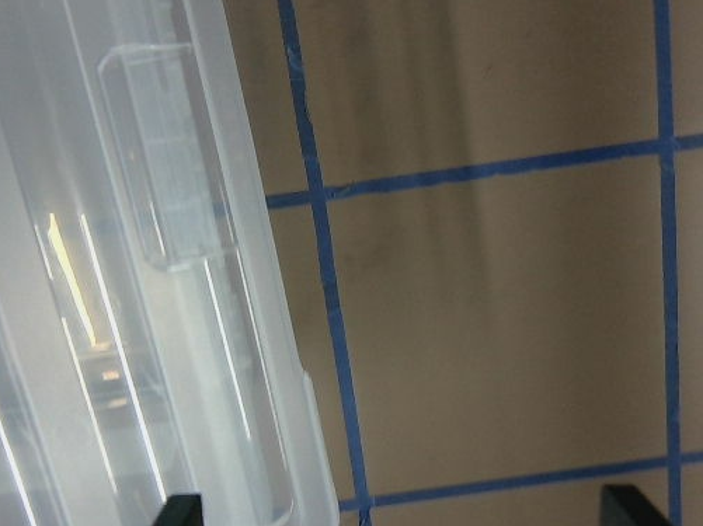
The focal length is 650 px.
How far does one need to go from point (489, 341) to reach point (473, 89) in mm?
178

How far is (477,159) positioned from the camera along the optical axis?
1.456ft

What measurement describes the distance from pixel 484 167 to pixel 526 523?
0.281 metres

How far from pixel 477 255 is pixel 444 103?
0.108 m

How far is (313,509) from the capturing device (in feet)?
0.980

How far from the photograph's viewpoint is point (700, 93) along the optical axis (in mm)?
436

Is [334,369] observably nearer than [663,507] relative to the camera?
Yes

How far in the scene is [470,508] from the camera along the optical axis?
505 millimetres

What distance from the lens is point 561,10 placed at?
423 millimetres

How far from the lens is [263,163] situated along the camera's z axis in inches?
17.40

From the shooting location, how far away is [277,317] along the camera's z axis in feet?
0.927

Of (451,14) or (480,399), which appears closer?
(451,14)

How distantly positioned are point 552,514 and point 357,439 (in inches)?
6.53

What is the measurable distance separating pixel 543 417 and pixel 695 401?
11.4cm

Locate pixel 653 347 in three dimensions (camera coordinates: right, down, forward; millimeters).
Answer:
(220, 62, 477)

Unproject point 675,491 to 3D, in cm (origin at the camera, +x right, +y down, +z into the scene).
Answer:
(25.2, 17.8, 50.4)

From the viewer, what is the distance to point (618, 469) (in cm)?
49.9

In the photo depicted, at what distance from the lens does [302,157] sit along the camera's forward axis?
44.1 cm

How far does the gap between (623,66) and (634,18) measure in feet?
0.099

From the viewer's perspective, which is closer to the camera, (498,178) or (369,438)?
(498,178)

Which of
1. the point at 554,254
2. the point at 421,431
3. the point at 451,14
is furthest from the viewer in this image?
the point at 421,431

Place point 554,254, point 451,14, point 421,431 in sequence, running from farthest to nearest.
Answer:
1. point 421,431
2. point 554,254
3. point 451,14

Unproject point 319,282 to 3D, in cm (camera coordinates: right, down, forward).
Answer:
(-2.3, 1.4, 46.1)
